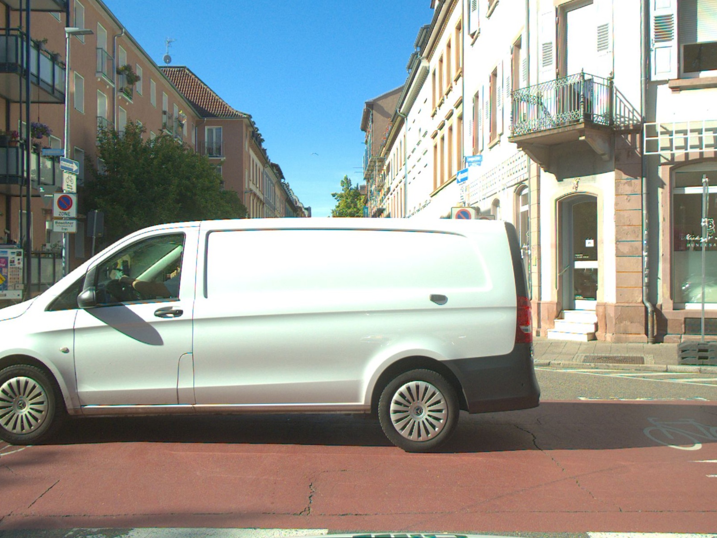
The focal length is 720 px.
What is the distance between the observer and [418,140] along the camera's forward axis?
4029cm

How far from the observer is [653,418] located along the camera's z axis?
7.07m

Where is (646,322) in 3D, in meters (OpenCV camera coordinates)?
(5.86, 1.04, 14.62)

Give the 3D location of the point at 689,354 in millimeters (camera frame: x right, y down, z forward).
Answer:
(5500, 1349, 11926)

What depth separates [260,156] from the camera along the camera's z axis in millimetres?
66706

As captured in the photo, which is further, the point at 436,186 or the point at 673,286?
the point at 436,186

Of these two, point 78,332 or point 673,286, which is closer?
point 78,332

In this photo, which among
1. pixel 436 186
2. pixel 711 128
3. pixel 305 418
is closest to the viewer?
pixel 305 418

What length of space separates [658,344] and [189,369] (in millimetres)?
10972

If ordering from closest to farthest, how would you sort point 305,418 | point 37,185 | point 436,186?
point 305,418 → point 37,185 → point 436,186

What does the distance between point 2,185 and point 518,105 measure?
533 inches

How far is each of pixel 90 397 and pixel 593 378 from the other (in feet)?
22.7

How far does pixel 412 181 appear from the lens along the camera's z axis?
43.4 meters

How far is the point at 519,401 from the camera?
19.1 feet

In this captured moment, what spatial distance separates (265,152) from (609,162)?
59.3m

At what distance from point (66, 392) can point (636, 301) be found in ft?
38.6

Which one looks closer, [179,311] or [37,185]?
[179,311]

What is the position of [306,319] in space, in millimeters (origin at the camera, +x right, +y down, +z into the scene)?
(-427, 397, 6000)

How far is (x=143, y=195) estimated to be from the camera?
2800 cm

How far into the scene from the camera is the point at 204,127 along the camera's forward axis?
54.1m

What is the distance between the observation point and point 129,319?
619 centimetres

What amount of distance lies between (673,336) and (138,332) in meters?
11.7

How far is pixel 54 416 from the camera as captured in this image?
6261mm
